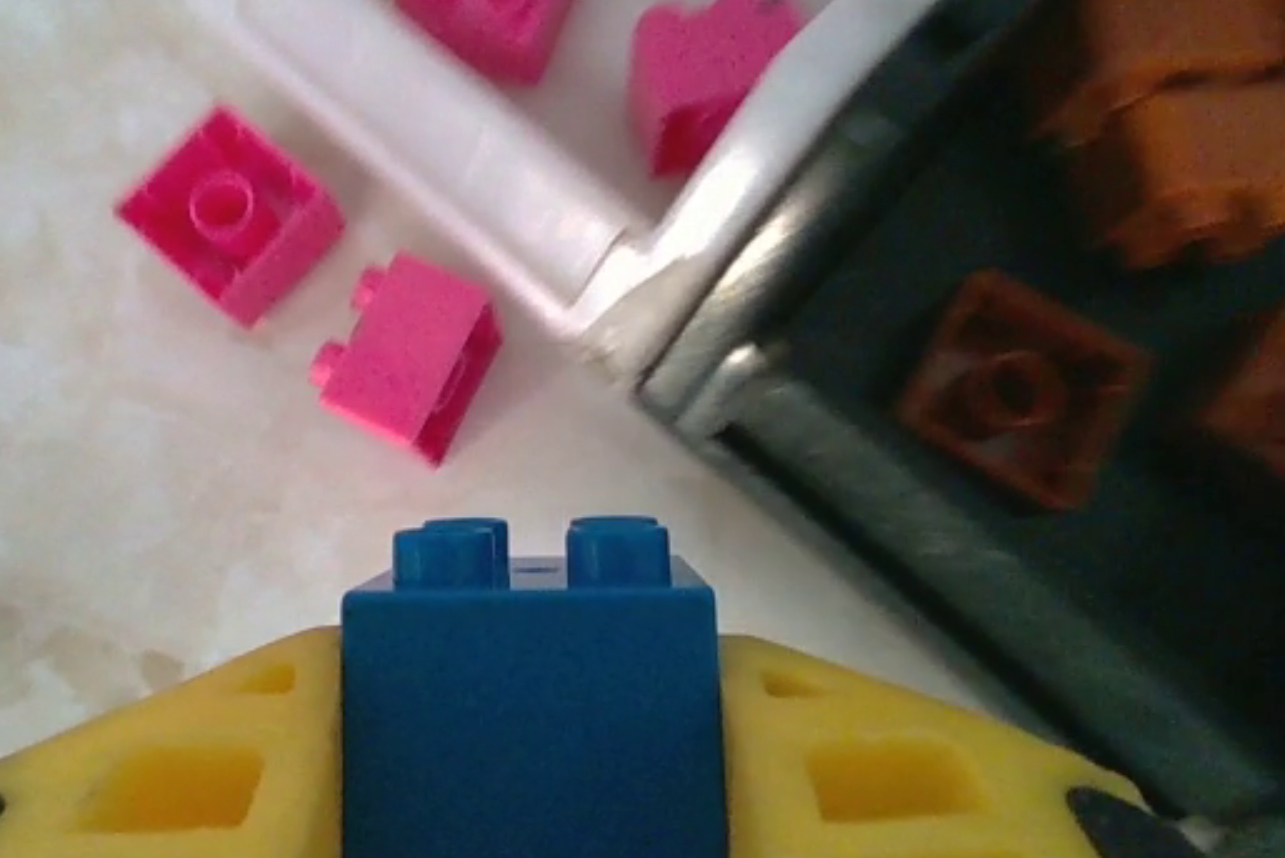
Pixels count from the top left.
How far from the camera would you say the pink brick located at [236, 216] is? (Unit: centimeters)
Approximately 20.2 cm
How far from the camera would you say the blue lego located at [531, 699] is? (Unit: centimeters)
Approximately 7.8 cm
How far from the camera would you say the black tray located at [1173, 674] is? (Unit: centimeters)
Approximately 13.9 cm
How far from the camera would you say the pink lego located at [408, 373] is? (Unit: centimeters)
Approximately 17.3 cm
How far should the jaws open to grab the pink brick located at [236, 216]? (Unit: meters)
Approximately 0.035 m
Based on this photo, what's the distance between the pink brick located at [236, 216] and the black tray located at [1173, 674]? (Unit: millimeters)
Approximately 178 mm
